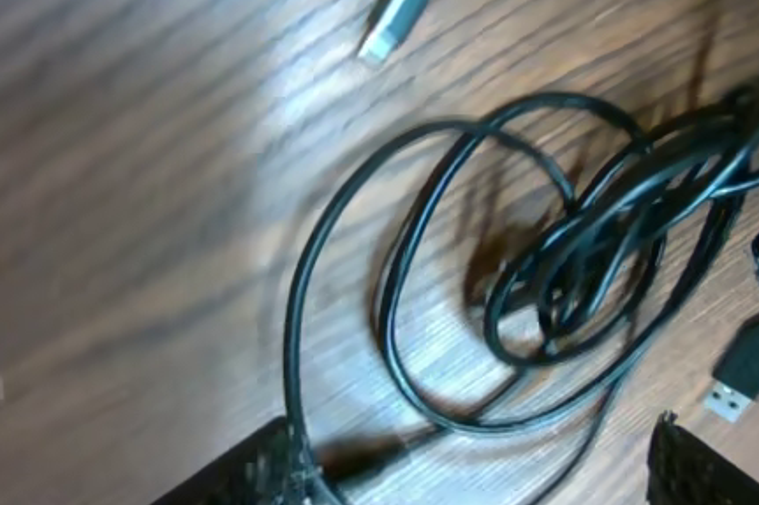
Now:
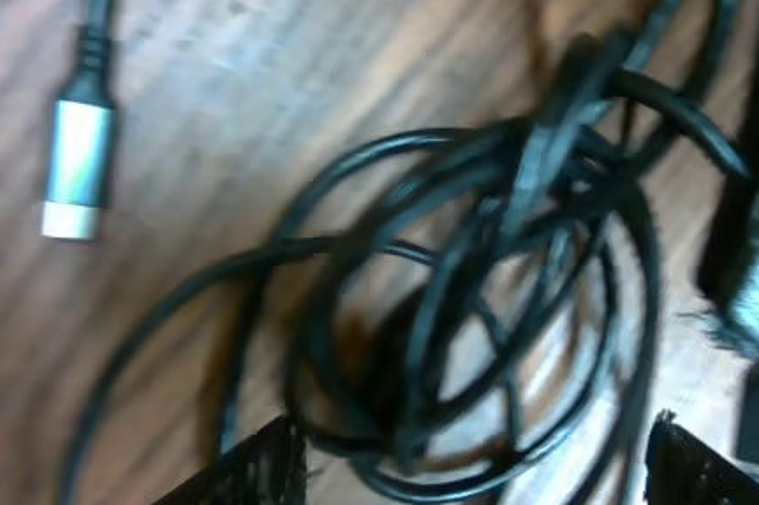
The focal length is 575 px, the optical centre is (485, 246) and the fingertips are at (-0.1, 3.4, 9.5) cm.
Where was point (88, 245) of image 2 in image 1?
[374, 68]
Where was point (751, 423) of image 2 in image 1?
[737, 351]
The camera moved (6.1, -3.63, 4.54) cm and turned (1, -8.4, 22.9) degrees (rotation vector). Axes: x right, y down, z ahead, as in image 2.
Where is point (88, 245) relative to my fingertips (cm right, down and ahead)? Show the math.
Same point in image 1: (374, 68)
Lens distortion: small
With the camera's turn undone = (374, 68) rotated by (-1, 8.4, -22.9) degrees = (401, 122)
Parallax in x = 401 − 88 = 313 px
Pixels from centre = 401 − 485 = -84 px
Depth = (focal length × move right − pixels from centre × move ahead) ÷ parallax = (575 × 6.1 − (-84) × 4.54) ÷ 313 = (3507.5 − (-381.36)) ÷ 313 = 3888.86 ÷ 313 = 12.4 cm
Right of the camera = (x − centre x) × depth ÷ focal length = (88 − 485) × 12.4 ÷ 575 = -8.6 cm
Down from the camera = (y − centre y) × depth ÷ focal length = (245 − 246) × 12.4 ÷ 575 = 0.0 cm
From the fingertips = (right, down, depth) − fingertips = (-8.6, 0.0, 12.4) − (-0.1, 3.4, 9.5) = (-8.5, -3.4, 2.9) cm
Would closing now pinch that exact spot? no
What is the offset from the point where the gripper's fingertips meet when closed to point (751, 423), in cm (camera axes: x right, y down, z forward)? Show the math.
Same point in image 1: (737, 351)
Lens distortion: small
With the camera's turn undone = (737, 351) rotated by (-1, 8.4, -22.9) degrees = (870, 237)
Parallax in y = 237 − 423 = -186 px
Pixels from centre = 237 − 246 = -9 px
Depth = (focal length × move down − pixels from centre × move ahead) ÷ parallax = (575 × (-3.63) − (-9) × 4.54) ÷ (-186) = (-2087.25 − (-40.86)) ÷ (-186) = -2046.39 ÷ (-186) = 11.0 cm
Right of the camera = (x − centre x) × depth ÷ focal length = (751 − 485) × 11.0 ÷ 575 = 5.1 cm
Down from the camera = (y − centre y) × depth ÷ focal length = (423 − 246) × 11.0 ÷ 575 = 3.4 cm
From the fingertips = (right, down, depth) − fingertips = (5.1, 3.4, 11.0) − (-0.1, 3.4, 9.5) = (5.2, 0.0, 1.5) cm
Would closing now pinch that exact spot? no
